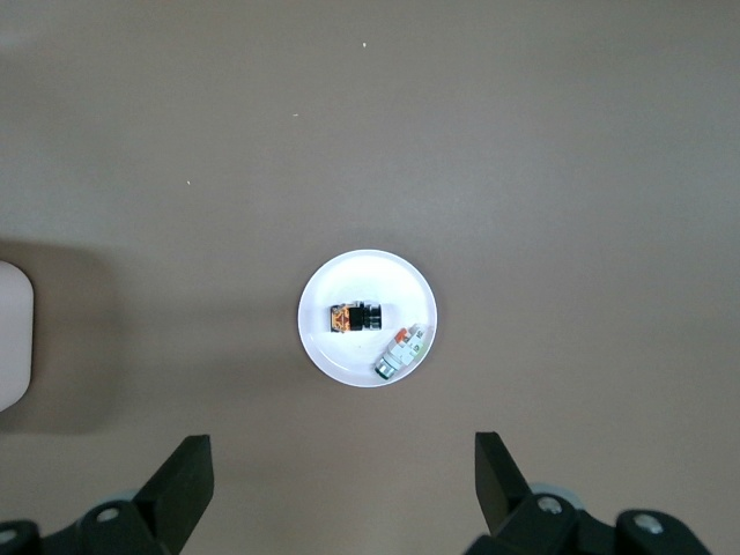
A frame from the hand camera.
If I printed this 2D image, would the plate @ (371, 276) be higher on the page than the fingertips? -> yes
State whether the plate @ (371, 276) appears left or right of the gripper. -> right
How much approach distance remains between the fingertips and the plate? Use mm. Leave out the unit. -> 446
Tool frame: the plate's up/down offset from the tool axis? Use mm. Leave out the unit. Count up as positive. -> +12
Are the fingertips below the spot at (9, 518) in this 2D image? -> no
